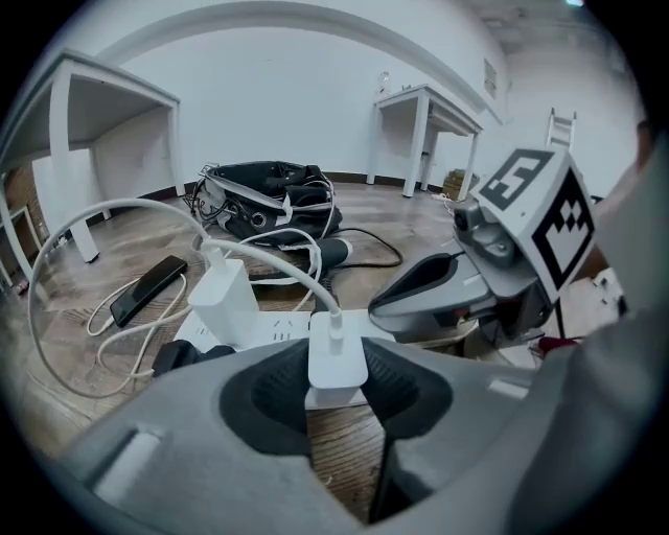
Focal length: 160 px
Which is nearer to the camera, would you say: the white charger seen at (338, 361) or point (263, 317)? the white charger seen at (338, 361)
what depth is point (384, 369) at 6.7 centimetres
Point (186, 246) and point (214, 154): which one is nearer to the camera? point (186, 246)
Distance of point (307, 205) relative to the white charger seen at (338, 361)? 30.2 centimetres
